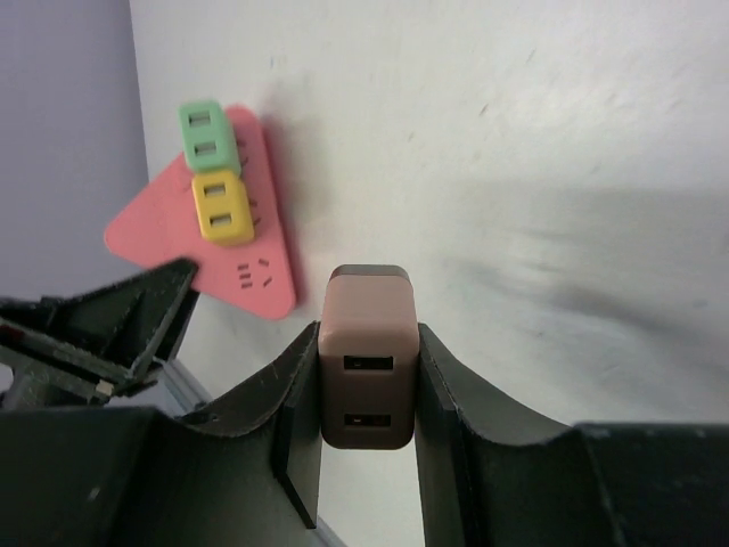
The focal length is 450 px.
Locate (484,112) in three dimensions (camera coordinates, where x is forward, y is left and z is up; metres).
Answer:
(0.186, -0.046, 0.070)

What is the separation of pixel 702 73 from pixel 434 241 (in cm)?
12.0

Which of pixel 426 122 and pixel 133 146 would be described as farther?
pixel 133 146

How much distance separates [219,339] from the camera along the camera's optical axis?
1.590ft

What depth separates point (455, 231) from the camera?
0.684 feet

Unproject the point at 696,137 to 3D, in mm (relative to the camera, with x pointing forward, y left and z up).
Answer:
(132, -96, 43)

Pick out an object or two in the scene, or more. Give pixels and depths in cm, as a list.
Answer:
- brown plug (365,353): 11.2 cm

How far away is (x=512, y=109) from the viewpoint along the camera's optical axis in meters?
0.18

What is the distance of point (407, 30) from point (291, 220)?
15.6cm

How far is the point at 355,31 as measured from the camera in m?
0.24

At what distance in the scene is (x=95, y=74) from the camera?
563 mm

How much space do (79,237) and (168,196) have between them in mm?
394

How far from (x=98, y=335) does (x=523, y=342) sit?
0.25m

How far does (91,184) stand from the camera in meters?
0.59

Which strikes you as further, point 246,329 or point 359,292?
point 246,329

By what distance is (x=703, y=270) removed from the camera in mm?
136

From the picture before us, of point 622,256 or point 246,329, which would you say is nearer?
point 622,256

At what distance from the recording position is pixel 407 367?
102 mm
